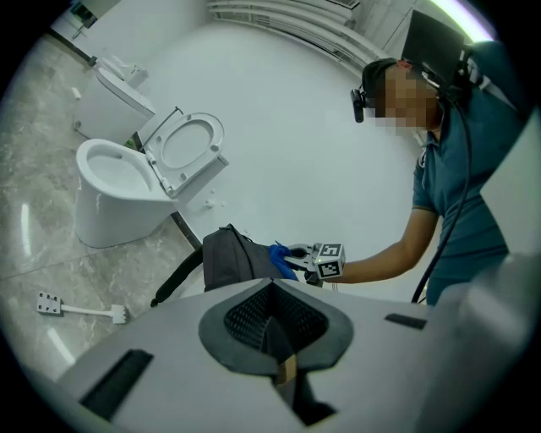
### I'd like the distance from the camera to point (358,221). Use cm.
95.4

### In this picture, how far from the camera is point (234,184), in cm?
96.5

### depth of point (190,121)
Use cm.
51.1

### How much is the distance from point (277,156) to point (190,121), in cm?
64.3

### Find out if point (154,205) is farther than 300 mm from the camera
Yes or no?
yes

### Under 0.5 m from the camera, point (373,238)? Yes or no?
no

